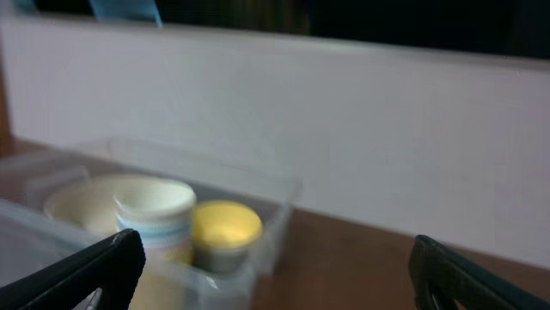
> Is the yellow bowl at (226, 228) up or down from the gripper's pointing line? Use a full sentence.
To aim directly at the yellow bowl at (226, 228), the end effector must shift, in its own frame, down.
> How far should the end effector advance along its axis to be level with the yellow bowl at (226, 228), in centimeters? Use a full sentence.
Moving straight along its axis, the tool tip reaches the level of the yellow bowl at (226, 228) after 27.9 cm.
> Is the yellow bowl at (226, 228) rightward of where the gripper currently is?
No.
